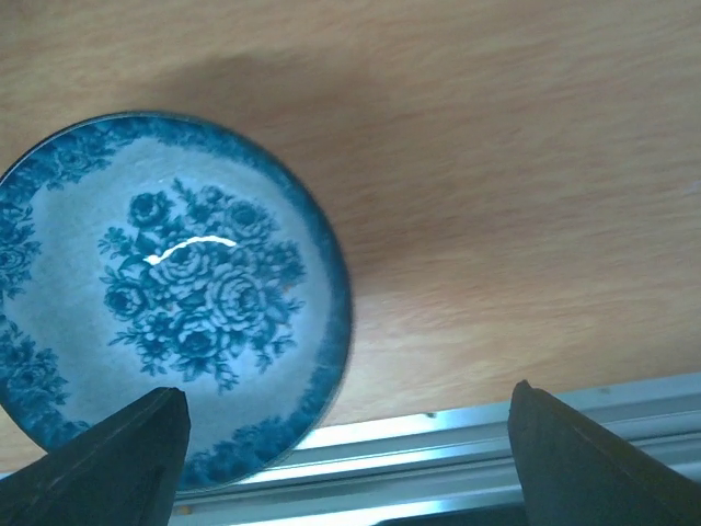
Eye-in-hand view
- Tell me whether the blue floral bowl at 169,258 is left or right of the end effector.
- Left.
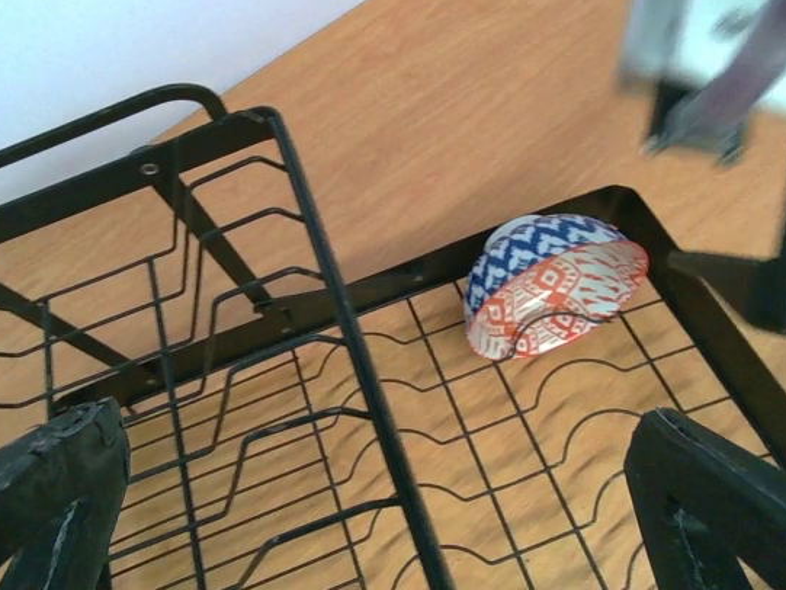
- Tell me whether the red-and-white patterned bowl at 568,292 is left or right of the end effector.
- Right.
